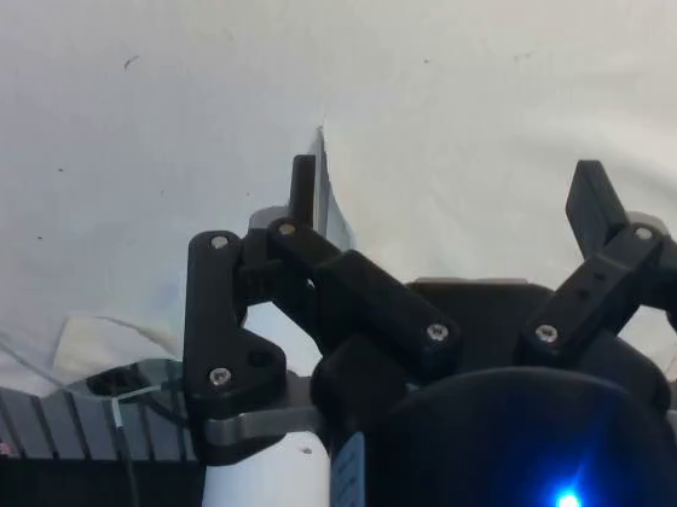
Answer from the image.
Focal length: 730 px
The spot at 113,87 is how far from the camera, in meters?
About 0.585 m

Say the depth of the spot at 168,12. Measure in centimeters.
About 54.4 cm

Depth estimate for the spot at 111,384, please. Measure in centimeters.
About 81.9 cm

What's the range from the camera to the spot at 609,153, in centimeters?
About 62.6 cm

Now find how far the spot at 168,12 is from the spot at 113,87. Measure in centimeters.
About 8.1 cm

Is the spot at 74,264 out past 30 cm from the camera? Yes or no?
Yes

